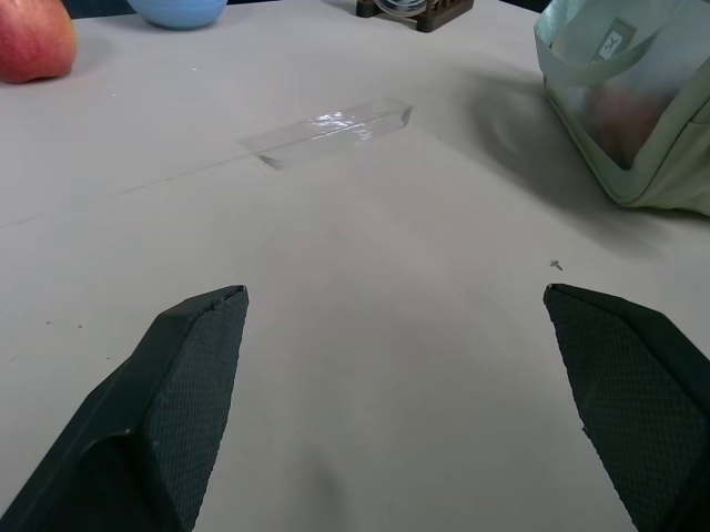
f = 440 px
Q: am i right that point x=653, y=448 is further from camera than point x=656, y=106
Reply YES or NO.
A: NO.
